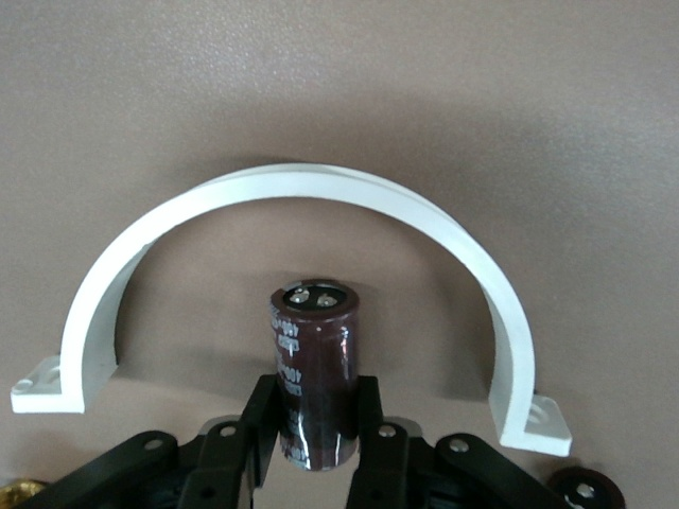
Input: What's the dark cylindrical capacitor at (314,312)'s width?
1: 58 millimeters
2: 26 millimeters
Output: 2
Input: How far from the camera would you say the dark cylindrical capacitor at (314,312) is?
1: 131 millimeters
2: 61 millimeters
Output: 1
Input: How long would the dark cylindrical capacitor at (314,312) be if I held it up to a ruler?
1: 66 millimeters
2: 39 millimeters
3: 111 millimeters
Output: 1
